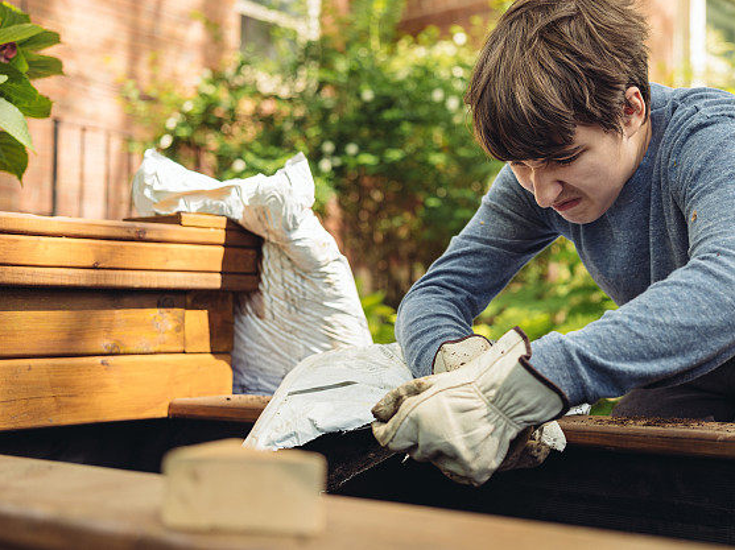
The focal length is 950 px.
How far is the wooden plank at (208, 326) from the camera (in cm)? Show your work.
Edges: (208, 291), (208, 352)
Physical size ≈ 16.6 cm
Size in the image = 352 - 291 = 61 px
Depth = focal length × physical size / size in the image = 950 × 16.6 / 61 = 258.5 cm
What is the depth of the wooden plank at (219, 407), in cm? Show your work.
Edges: (168, 408), (265, 408)
Physical size ≈ 22.6 cm
Size in the image = 265 - 168 = 97 px
Depth = focal length × physical size / size in the image = 950 × 22.6 / 97 = 221.3 cm
